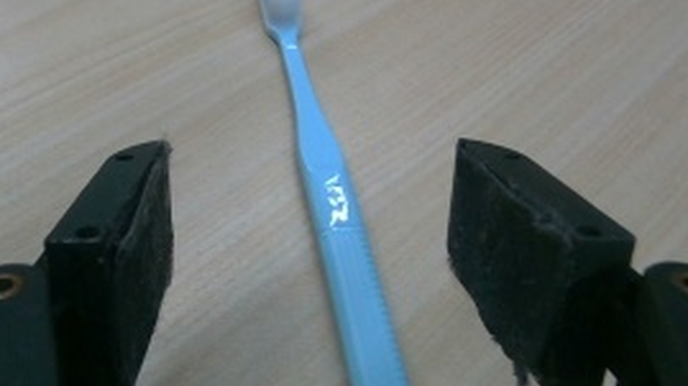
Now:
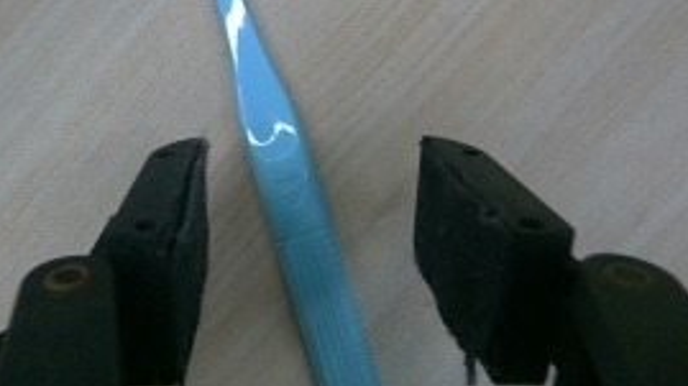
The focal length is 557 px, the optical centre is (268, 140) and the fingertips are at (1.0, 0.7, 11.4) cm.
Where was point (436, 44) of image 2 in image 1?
[454, 128]
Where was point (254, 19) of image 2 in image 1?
[316, 96]
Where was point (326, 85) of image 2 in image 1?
[363, 148]
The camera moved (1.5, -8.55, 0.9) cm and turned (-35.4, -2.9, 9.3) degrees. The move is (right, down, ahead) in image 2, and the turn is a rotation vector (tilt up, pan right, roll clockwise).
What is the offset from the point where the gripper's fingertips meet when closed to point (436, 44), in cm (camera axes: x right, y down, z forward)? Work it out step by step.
Same point in image 1: (454, 128)
Lens distortion: small
Corrected for the turn = (454, 128) rotated by (35.4, 2.9, -9.3) degrees = (503, -325)
Shift in y = -325 - 44 = -369 px
Pixels from centre = -325 - 140 = -465 px
Depth = (focal length * move down - pixels from centre * move ahead) / shift = (557 * (-8.55) - (-465) * 0.9) / (-369) = (-4762.35 - (-418.5)) / (-369) = -4343.85 / (-369) = 11.8 cm
Right of the camera = (x - centre x) * depth / focal length = (436 - 268) * 11.8 / 557 = 3.6 cm
Down from the camera = (y - centre y) * depth / focal length = (44 - 140) * 11.8 / 557 = -2.0 cm
From the fingertips = (right, down, depth) - fingertips = (3.6, -2.0, 11.8) - (1.0, 0.7, 11.4) = (2.6, -2.7, 0.4) cm
Between the fingers? no
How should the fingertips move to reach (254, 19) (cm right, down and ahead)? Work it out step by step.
Same point in image 1: (316, 96)
Lens distortion: small
Corrected for the turn = (316, 96) rotated by (35.4, 2.9, -9.3) degrees = (320, -340)
Shift in y = -340 - 19 = -359 px
Pixels from centre = -340 - 140 = -480 px
Depth = (focal length * move down - pixels from centre * move ahead) / shift = (557 * (-8.55) - (-480) * 0.9) / (-359) = (-4762.35 - (-432)) / (-359) = -4330.35 / (-359) = 12.1 cm
Right of the camera = (x - centre x) * depth / focal length = (254 - 268) * 12.1 / 557 = -0.3 cm
Down from the camera = (y - centre y) * depth / focal length = (19 - 140) * 12.1 / 557 = -2.6 cm
From the fingertips = (right, down, depth) - fingertips = (-0.3, -2.6, 12.1) - (1.0, 0.7, 11.4) = (-1.3, -3.3, 0.7) cm
Between the fingers? no
